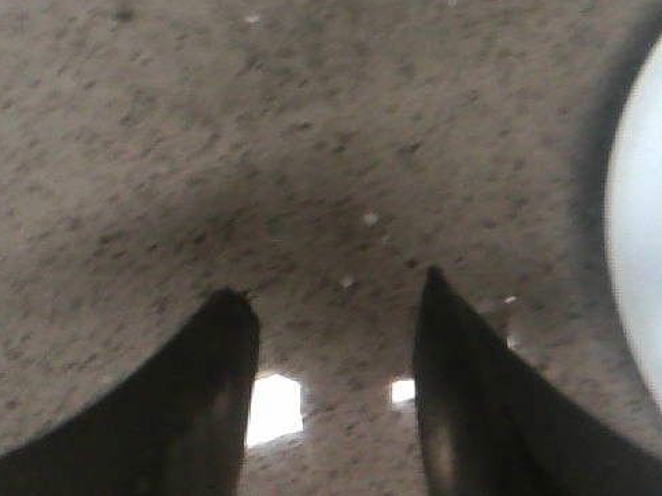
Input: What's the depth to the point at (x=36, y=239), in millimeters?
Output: ~200mm
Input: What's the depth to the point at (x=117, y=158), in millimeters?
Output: ~199mm
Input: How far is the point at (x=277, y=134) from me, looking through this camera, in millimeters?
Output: ~197mm
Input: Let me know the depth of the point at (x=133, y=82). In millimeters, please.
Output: ~198mm
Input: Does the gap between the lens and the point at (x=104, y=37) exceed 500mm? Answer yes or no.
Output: no
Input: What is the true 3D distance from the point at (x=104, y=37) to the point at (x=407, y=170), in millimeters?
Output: ~99mm
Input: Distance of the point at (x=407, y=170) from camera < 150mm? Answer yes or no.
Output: no
